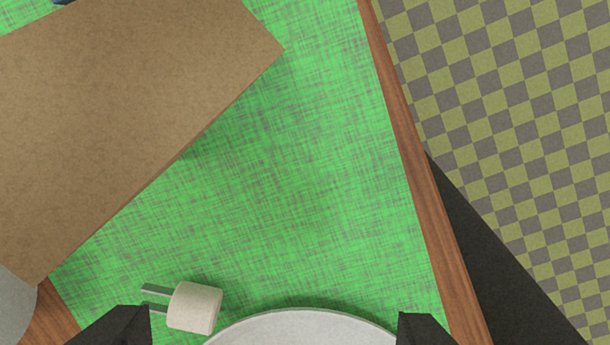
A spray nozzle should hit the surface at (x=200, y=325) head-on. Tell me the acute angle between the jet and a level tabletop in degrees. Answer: 88
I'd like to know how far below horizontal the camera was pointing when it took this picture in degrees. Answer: 70
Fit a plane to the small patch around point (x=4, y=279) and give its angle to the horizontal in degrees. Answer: 90
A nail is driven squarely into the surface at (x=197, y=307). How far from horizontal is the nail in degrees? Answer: 46
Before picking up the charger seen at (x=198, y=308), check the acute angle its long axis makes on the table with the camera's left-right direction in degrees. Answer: 13
